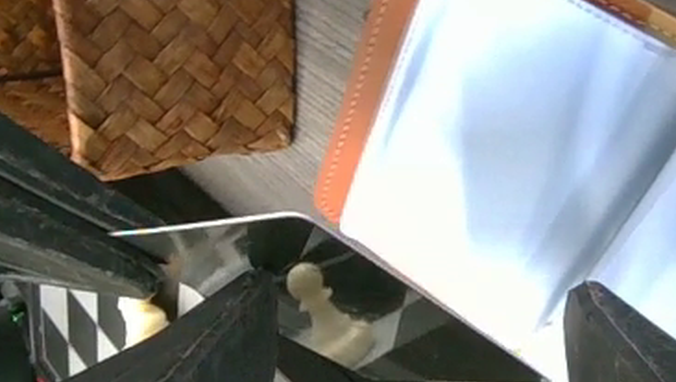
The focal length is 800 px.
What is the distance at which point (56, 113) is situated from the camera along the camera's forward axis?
0.356 metres

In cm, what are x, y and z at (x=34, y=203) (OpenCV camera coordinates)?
(-5.2, 0.2, 14.6)

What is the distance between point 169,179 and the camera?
1.166 ft

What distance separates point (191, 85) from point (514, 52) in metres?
0.117

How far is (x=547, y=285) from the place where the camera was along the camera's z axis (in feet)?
0.602

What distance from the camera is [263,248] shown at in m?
0.141

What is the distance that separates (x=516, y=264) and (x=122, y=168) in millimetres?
126

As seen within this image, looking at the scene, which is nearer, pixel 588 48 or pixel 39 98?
pixel 588 48

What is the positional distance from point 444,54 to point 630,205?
0.054 m

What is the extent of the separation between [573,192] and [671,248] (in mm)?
24

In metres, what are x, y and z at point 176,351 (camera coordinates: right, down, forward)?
(-0.020, 0.020, 0.104)

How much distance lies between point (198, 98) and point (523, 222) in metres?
0.119

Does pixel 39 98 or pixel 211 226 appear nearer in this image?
pixel 211 226

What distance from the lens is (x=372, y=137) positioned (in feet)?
0.665

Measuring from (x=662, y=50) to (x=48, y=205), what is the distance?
11.9 centimetres

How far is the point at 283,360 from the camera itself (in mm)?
261

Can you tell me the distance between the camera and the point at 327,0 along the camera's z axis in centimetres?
25.7

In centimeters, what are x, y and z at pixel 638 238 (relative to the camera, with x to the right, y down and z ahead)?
(6.6, 1.1, 16.8)

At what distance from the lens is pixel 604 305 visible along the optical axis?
4.66 inches

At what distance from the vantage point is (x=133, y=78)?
9.51 inches
